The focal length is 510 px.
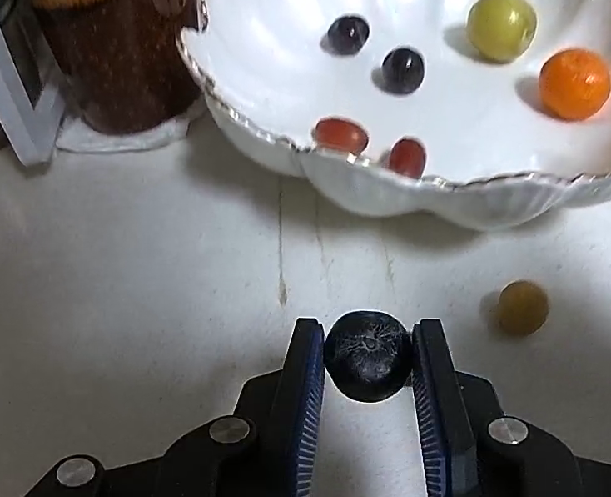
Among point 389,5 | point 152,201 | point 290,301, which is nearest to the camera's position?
point 290,301

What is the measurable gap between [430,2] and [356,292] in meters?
0.250

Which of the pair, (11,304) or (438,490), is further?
(11,304)

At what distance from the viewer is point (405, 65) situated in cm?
28.3

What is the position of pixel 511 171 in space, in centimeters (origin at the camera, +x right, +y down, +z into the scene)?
(10.8, -4.0, 25.1)

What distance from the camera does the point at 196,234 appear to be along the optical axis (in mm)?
252

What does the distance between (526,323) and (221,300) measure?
0.429ft

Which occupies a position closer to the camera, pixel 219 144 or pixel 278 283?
pixel 278 283

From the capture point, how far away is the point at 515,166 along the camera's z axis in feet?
0.830

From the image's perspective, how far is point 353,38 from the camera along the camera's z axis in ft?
1.038

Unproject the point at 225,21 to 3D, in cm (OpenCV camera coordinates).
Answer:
(-5.0, -13.3, 28.0)

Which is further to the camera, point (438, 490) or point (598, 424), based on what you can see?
point (598, 424)

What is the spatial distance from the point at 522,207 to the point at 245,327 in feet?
0.404

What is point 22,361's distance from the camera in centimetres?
21.1

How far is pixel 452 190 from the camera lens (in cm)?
17.4

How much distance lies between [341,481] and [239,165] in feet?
0.577

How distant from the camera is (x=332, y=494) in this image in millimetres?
170

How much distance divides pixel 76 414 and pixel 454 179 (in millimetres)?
211

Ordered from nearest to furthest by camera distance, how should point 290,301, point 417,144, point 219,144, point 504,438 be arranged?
1. point 504,438
2. point 290,301
3. point 417,144
4. point 219,144

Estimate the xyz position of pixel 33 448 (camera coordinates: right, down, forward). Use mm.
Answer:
(-118, 86, 185)

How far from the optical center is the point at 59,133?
1.002 ft

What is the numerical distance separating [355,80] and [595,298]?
0.639 feet

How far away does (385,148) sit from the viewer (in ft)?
0.879
